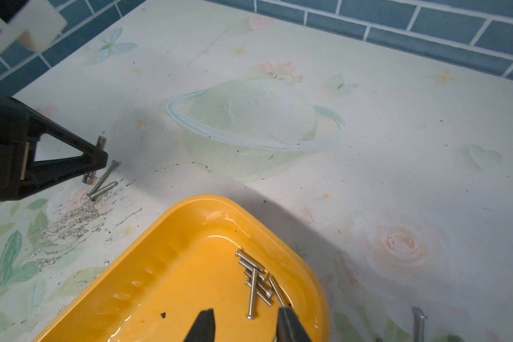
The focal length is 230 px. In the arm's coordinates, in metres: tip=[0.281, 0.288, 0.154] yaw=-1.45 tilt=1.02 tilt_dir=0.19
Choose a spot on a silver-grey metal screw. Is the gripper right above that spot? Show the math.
Silver-grey metal screw: at (418, 314)
Spot straight below the gripper: (258, 329)
Gap right in the image: about 0.149 m
Gap up in the image: about 0.011 m
Image right, in the arm's axes = (cos(yaw), sin(yaw)) = (cos(-1.45), sin(-1.45)) = (0.121, -0.993)
Image up, in the arm's axes = (-sin(yaw), cos(yaw)) = (0.993, 0.121)
Move = gap right * image right + gap up * image up = 0.149 * (0.121, -0.993) + 0.011 * (0.993, 0.121) = (0.029, -0.147) m
Target = tip + move = (0.281, 0.288) + (0.029, -0.147) = (0.310, 0.141) m
Distance to move = sqrt(0.029^2 + (-0.147)^2) = 0.150 m
Lined up (within 0.02 m)? 0.150 >= 0.02, so no
